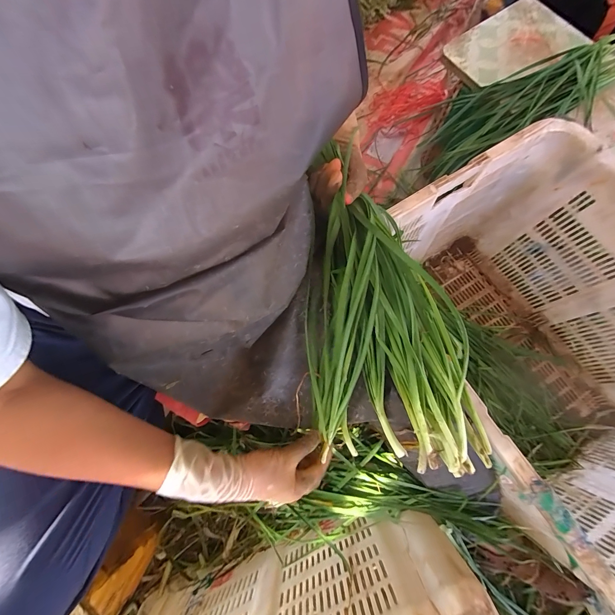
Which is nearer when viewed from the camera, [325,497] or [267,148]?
[267,148]

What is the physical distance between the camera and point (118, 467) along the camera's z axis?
287mm

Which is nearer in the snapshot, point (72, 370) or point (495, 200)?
point (72, 370)

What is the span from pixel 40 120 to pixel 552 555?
802 millimetres

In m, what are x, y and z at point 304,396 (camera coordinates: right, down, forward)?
(-0.005, 0.128, 0.420)

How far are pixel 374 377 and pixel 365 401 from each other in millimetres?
40

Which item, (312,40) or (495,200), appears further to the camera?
(495,200)

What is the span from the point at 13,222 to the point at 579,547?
0.617m

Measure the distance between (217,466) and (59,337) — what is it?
22.4 centimetres

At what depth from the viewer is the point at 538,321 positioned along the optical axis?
77.6 cm

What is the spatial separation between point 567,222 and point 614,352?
13.07 inches

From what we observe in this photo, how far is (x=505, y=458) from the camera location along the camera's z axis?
1.238ft

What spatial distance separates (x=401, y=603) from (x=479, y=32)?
1082 millimetres

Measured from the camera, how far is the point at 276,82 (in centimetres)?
19.7

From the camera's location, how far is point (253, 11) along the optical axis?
0.564 feet

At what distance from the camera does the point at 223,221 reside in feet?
0.748

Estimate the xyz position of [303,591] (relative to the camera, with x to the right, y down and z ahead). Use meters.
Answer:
(-0.007, 0.442, 0.457)

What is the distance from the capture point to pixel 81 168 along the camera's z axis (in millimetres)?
163

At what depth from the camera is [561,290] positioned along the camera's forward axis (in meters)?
0.695

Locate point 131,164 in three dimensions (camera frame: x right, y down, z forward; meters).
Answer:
(-0.107, -0.087, 0.178)

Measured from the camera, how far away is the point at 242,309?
0.316 meters

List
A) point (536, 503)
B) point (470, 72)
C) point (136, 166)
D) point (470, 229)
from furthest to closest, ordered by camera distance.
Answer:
point (470, 229) → point (470, 72) → point (536, 503) → point (136, 166)

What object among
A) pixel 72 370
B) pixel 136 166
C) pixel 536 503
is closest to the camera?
pixel 136 166
